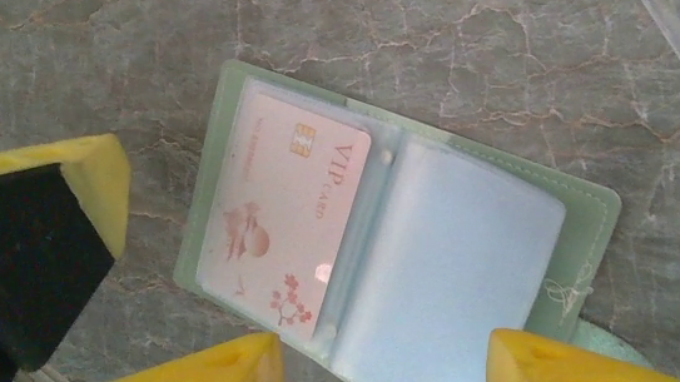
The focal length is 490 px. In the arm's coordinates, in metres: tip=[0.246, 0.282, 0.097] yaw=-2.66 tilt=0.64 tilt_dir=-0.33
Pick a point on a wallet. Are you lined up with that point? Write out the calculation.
Wallet: at (377, 237)
Spot straight below the gripper: (485, 274)
Error right in the picture ≈ -0.040 m
Error up in the picture ≈ 0.010 m
Picture right, in the arm's axes = (cos(yaw), sin(yaw)) = (cos(-2.66), sin(-2.66)) = (-0.886, -0.463)
Picture up, in the arm's axes = (-sin(yaw), cos(yaw)) = (0.463, -0.886)
Move = error right × picture right + error up × picture up = -0.040 × (-0.886, -0.463) + 0.010 × (0.463, -0.886) = (0.040, 0.010) m
Target = tip + move = (0.246, 0.282) + (0.040, 0.010) = (0.286, 0.292) m
Length of the move = √(0.040² + 0.010²) = 0.041 m
Lined up (within 0.02 m)? 0.041 ≥ 0.02, so no
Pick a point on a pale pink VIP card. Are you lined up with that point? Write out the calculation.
Pale pink VIP card: at (291, 177)
Spot straight below the gripper: (485, 274)
Error right in the picture ≈ -0.075 m
Error up in the picture ≈ 0.031 m
Picture right, in the arm's axes = (cos(yaw), sin(yaw)) = (cos(-2.66), sin(-2.66)) = (-0.886, -0.463)
Picture up, in the arm's axes = (-sin(yaw), cos(yaw)) = (0.463, -0.886)
Move = error right × picture right + error up × picture up = -0.075 × (-0.886, -0.463) + 0.031 × (0.463, -0.886) = (0.081, 0.007) m
Target = tip + move = (0.246, 0.282) + (0.081, 0.007) = (0.327, 0.289) m
Length of the move = √(0.081² + 0.007²) = 0.081 m
Lined up (within 0.02 m)? 0.081 ≥ 0.02, so no
